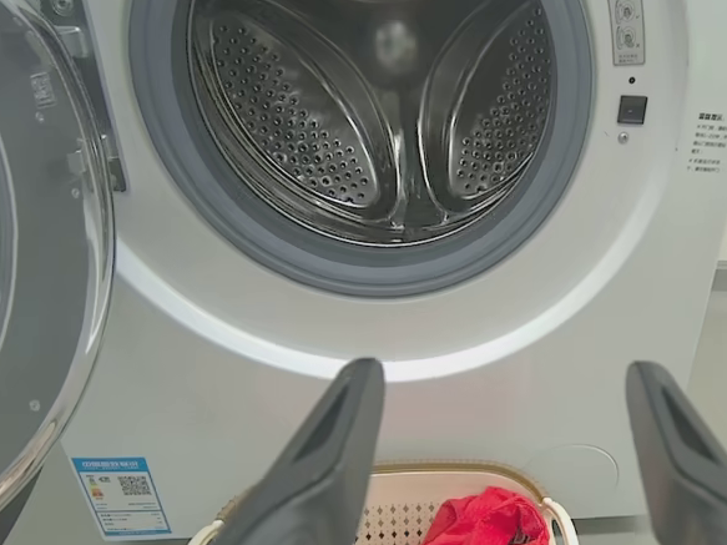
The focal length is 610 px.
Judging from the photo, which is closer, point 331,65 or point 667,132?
point 667,132

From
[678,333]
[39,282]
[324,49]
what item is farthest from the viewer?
[324,49]

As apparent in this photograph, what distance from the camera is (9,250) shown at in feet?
1.215

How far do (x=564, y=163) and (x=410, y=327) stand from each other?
0.188 m

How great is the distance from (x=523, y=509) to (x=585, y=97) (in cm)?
32.6

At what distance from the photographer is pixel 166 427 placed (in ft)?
1.860

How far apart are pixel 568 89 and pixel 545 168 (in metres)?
0.061

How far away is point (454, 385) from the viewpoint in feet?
1.728

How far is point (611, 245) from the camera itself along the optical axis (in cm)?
46.6

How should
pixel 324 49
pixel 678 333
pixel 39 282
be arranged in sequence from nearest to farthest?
pixel 39 282 → pixel 678 333 → pixel 324 49

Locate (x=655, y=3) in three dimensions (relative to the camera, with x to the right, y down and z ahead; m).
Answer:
(0.194, -0.184, 0.383)

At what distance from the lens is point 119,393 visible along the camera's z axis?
55.2 centimetres

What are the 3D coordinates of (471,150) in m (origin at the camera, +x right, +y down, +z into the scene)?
(0.136, -0.154, 0.774)

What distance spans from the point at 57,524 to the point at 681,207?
673 mm

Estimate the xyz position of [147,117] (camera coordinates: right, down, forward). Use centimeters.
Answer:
(-14.2, -10.4, 45.9)

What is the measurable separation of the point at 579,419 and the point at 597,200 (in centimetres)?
21.2

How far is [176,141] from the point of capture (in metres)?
0.467

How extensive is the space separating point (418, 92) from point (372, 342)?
1.144 ft

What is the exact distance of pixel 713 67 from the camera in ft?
1.257

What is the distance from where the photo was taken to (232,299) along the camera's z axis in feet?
1.721

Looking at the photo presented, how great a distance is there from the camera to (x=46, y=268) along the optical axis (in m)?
0.357

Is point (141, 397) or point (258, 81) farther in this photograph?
point (258, 81)

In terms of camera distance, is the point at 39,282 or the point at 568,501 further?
the point at 568,501
